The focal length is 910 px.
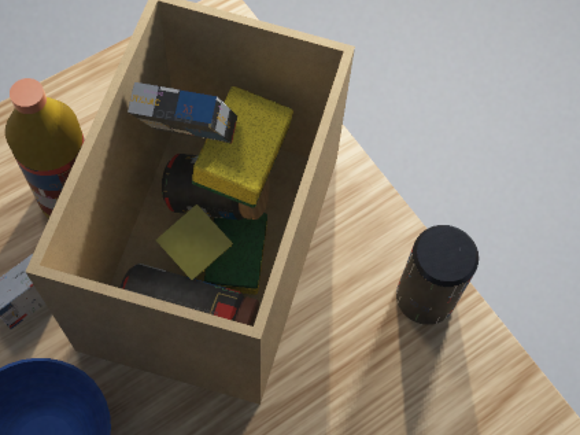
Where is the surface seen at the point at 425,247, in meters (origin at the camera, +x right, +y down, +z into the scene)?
(0.132, 0.029, 0.876)

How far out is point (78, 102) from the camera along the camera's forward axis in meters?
1.076

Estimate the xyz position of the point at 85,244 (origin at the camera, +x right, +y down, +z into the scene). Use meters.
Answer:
(-0.190, 0.026, 0.856)

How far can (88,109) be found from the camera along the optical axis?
3.518ft

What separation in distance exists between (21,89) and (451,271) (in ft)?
1.419

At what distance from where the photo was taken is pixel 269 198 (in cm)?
102.7

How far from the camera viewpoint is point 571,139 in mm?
2157

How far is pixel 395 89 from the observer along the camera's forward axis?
2200mm

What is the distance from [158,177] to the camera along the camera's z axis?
3.390 ft

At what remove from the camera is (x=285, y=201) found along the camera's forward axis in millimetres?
1026

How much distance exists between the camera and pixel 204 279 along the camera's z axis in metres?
0.956

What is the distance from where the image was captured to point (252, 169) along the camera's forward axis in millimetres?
891

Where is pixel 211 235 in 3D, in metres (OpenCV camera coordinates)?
(-0.079, 0.018, 0.929)
